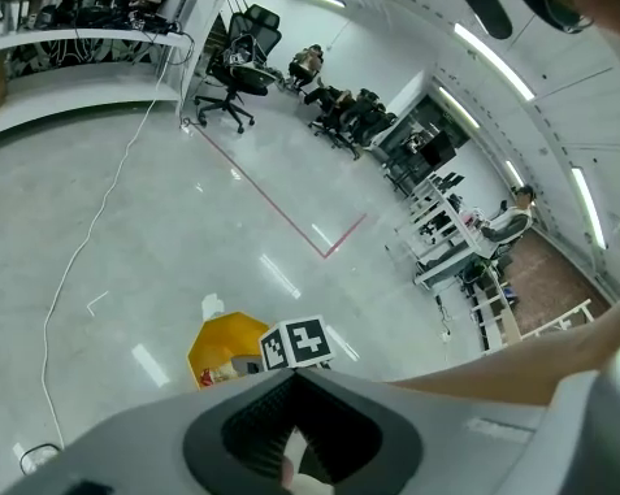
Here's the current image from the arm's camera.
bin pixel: [217, 342]
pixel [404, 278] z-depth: 195.8 cm.
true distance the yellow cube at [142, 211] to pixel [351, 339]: Not visible.
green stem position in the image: Not in frame.
